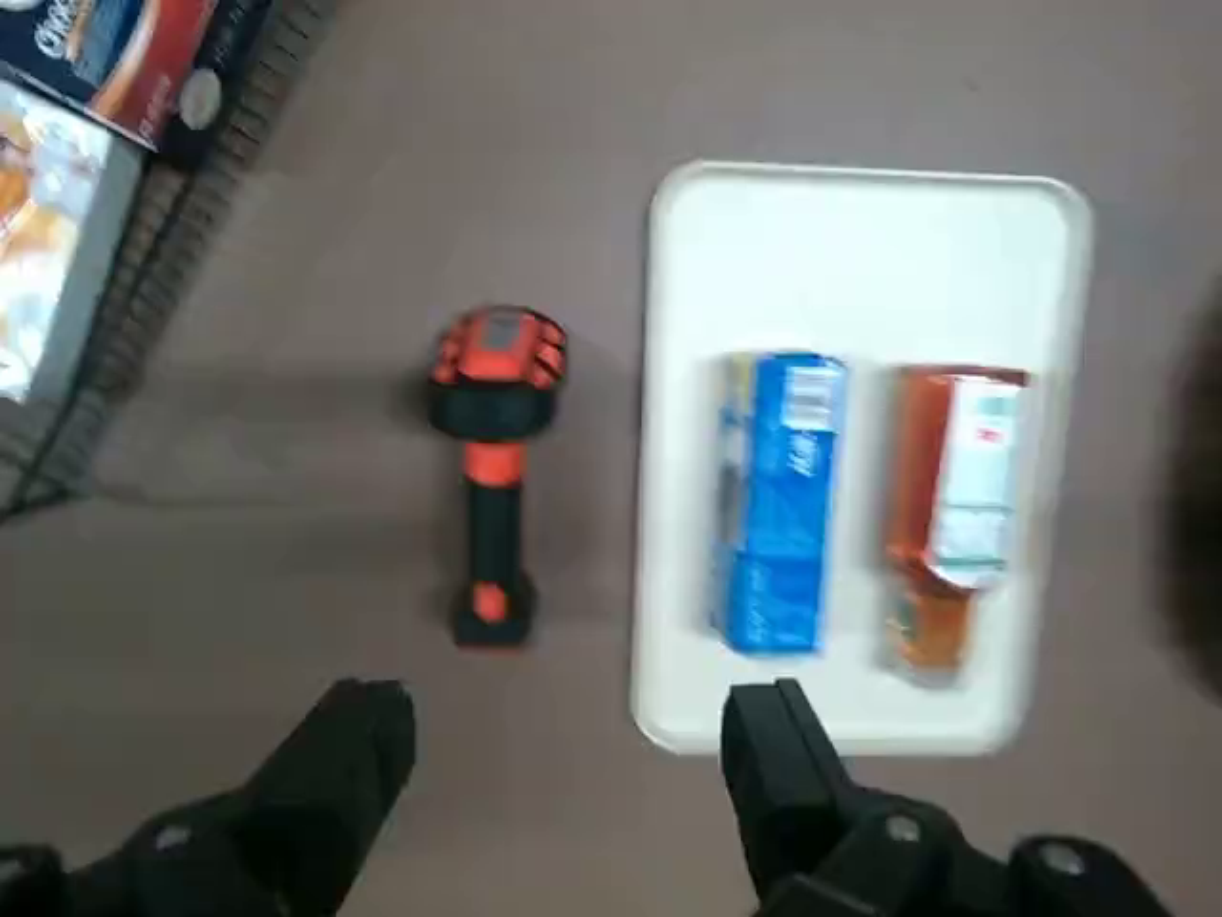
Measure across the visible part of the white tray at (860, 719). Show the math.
True size ≈ 27.6 cm
Edge pixels: (639, 456), (1058, 476)
Size in pixels = √((1058 − 639)² + (476 − 456)²) = 419 px
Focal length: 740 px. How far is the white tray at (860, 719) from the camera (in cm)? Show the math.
Distance from the camera = focal length × true size ÷ size in pixels = 740 × 27.6 ÷ 419 = 48.7 cm
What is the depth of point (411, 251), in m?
0.445
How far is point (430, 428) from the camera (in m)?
0.466
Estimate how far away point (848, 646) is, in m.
0.501
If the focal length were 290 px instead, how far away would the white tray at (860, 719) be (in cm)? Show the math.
Distance from the camera = focal length × true size ÷ size in pixels = 290 × 27.6 ÷ 419 = 19.1 cm
